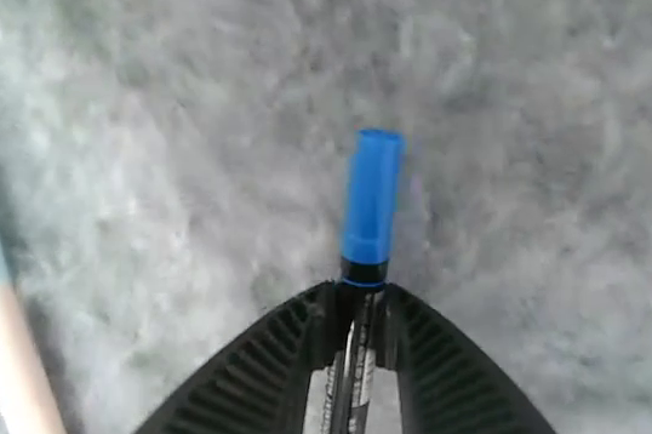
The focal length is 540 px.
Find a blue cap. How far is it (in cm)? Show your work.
Pixel: (371, 206)
Opposite edges: (363, 263), (380, 129)
Size in the image = sqrt((380 - 363)^2 + (263 - 129)^2) = 135 px
Real size ≈ 2.9 cm
Distance from the camera = focal length * real size / size in the image = 540 * 2.9 / 135 = 11.6 cm
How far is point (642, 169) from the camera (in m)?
0.118
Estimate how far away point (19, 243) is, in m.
0.140
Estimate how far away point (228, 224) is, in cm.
13.2
